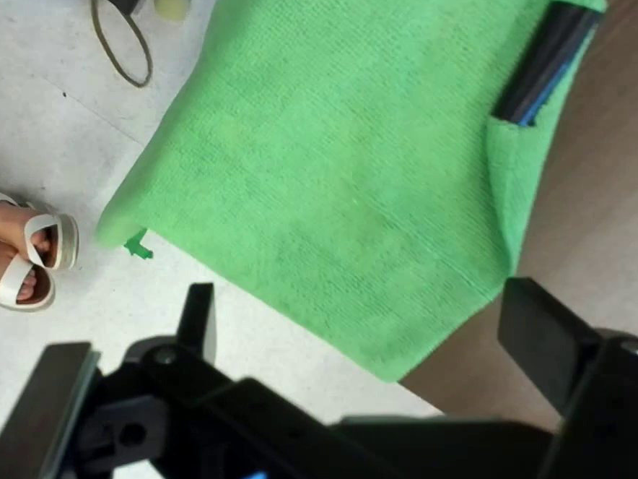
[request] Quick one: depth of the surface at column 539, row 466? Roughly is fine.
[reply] 8 centimeters, roughly.
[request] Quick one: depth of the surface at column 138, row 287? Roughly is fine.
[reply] 100 centimeters, roughly.
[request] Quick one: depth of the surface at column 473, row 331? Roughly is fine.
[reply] 30 centimeters, roughly.
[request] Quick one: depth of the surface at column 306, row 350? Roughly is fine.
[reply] 115 centimeters, roughly.
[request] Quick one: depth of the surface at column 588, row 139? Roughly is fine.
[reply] 26 centimeters, roughly.
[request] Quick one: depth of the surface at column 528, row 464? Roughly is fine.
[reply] 9 centimeters, roughly.
